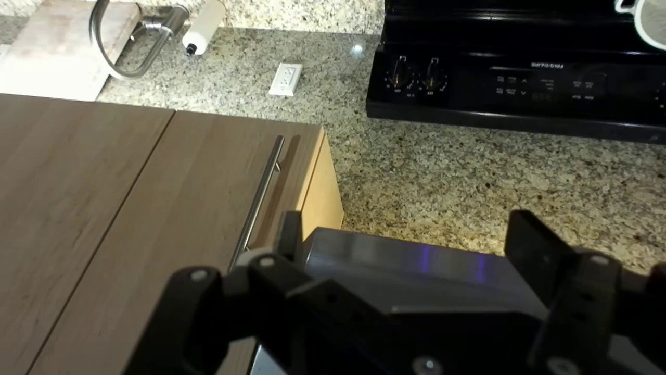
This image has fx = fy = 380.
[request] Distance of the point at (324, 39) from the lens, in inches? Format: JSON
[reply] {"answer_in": 46.9}
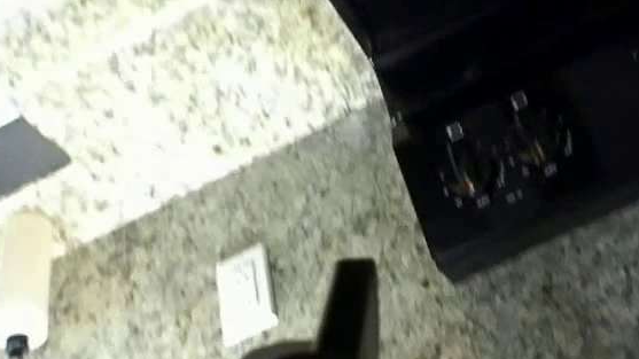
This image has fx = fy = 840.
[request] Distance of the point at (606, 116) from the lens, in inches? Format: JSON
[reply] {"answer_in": 34.8}
